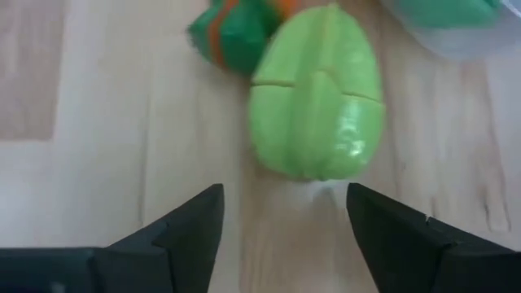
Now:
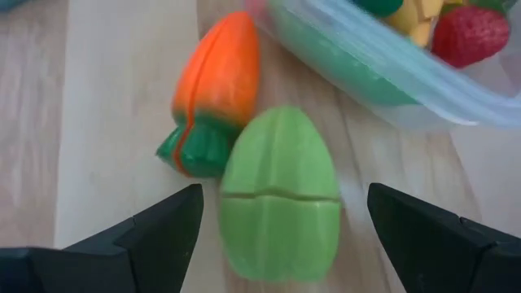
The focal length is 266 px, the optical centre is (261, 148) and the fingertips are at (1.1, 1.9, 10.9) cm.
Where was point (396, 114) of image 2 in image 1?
[441, 39]
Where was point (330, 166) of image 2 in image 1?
[376, 71]
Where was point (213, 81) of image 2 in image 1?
out of view
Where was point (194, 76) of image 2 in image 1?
out of view
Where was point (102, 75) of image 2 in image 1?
out of view
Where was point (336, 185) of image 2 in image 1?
[379, 92]
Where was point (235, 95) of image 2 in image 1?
out of view
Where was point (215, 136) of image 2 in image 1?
[257, 18]
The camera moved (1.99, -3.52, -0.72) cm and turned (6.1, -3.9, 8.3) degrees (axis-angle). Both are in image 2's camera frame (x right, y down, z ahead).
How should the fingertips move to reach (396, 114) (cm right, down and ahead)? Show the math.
Same point in image 1: (441, 39)
Lens distortion: small
Without the rotation = (441, 39) rotated by (-6.1, 3.9, -8.3) degrees = (444, 41)
Shift in y = 41 - 114 = -73 px
Pixels from centre = 41 - 148 = -107 px
Depth = (focal length * move down - pixels from centre * move ahead) / shift = (266 * (-3.52) - (-107) * (-0.72)) / (-73) = (-936.32 - 77.04) / (-73) = -1013.36 / (-73) = 13.9 cm
Right of the camera = (x - centre x) * depth / focal length = (396 - 261) * 13.9 / 266 = 7.1 cm
Down from the camera = (y - centre y) * depth / focal length = (114 - 148) * 13.9 / 266 = -1.8 cm
Offset = (right, down, depth) - fingertips = (7.1, -1.8, 13.9) - (1.1, 1.9, 10.9) = (6.0, -3.7, 3.0) cm
Would the fingertips close on that exact spot? no
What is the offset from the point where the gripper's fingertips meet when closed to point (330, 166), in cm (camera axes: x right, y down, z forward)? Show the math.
Same point in image 1: (376, 71)
Lens distortion: small
Without the rotation = (376, 71) rotated by (-6.1, 3.9, -8.3) degrees = (384, 82)
Shift in y = 82 - 166 = -84 px
Pixels from centre = 82 - 148 = -66 px
Depth = (focal length * move down - pixels from centre * move ahead) / shift = (266 * (-3.52) - (-66) * (-0.72)) / (-84) = (-936.32 - 47.52) / (-84) = -983.84 / (-84) = 11.7 cm
Right of the camera = (x - centre x) * depth / focal length = (330 - 261) * 11.7 / 266 = 3.0 cm
Down from the camera = (y - centre y) * depth / focal length = (166 - 148) * 11.7 / 266 = 0.8 cm
Offset = (right, down, depth) - fingertips = (3.0, 0.8, 11.7) - (1.1, 1.9, 10.9) = (1.9, -1.1, 0.8) cm
Would the fingertips close on that exact spot? maybe
